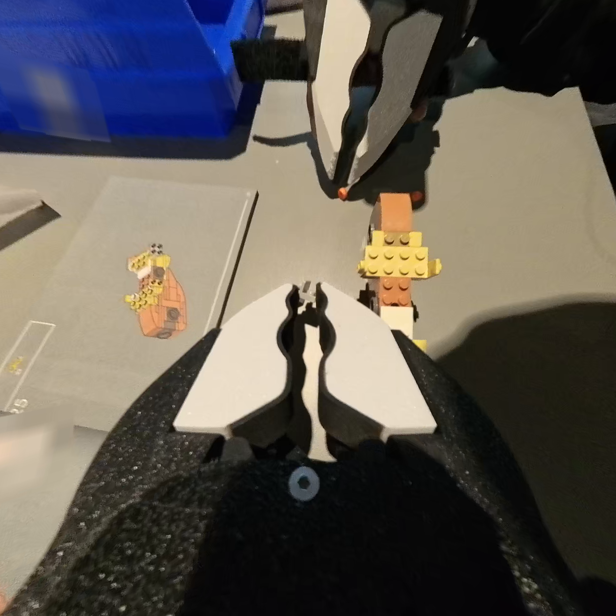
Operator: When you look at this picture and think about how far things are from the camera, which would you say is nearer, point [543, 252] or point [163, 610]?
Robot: Point [163, 610].
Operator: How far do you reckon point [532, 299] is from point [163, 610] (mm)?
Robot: ~214 millimeters.
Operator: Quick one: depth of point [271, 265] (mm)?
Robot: ~182 millimeters.
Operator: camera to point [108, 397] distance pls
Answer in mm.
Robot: ~148 millimeters.
